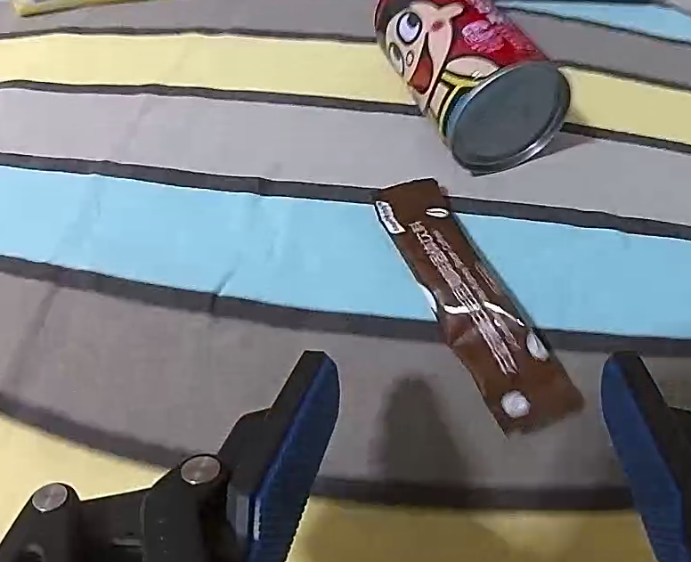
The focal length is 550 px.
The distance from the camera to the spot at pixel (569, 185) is 8 inches.
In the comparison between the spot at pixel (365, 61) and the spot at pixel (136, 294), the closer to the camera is the spot at pixel (136, 294).
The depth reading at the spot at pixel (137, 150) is 8 inches.
